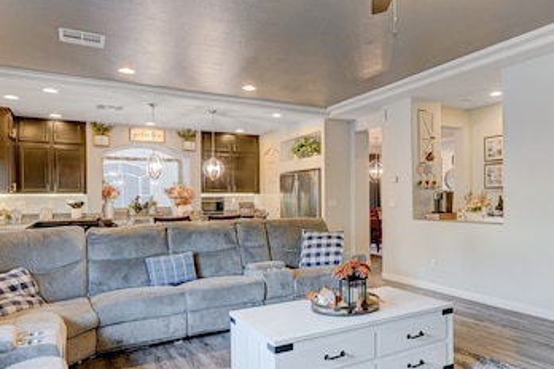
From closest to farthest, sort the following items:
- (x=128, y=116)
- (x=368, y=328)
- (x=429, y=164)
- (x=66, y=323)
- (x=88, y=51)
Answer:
(x=368, y=328) → (x=66, y=323) → (x=88, y=51) → (x=429, y=164) → (x=128, y=116)

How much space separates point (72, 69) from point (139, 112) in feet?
7.42

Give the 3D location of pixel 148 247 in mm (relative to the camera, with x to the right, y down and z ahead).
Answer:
(-1124, 584, 4254)

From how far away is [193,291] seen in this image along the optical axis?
386cm

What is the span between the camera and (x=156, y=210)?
8.34 m

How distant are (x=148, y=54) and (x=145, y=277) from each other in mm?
2163

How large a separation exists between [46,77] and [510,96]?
511 cm

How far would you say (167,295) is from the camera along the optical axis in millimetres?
3769

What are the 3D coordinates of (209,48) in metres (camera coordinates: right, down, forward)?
(-0.59, -1.28, 4.38)

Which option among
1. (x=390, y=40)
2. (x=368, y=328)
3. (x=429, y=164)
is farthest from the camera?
(x=429, y=164)

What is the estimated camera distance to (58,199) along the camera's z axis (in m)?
8.60

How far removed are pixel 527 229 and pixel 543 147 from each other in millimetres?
836

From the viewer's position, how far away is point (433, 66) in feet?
15.1

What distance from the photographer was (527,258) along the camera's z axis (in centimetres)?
399

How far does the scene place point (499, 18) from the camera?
332cm

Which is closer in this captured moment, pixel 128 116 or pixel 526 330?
pixel 526 330

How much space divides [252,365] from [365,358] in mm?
643

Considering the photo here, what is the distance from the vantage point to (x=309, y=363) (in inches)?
89.8

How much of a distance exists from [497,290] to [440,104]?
2746 millimetres

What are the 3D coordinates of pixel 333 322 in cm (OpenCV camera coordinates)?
(33, 79, 245)

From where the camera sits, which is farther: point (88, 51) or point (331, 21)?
point (88, 51)

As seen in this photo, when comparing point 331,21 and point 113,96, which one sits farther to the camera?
point 113,96

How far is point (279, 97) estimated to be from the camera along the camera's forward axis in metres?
6.38
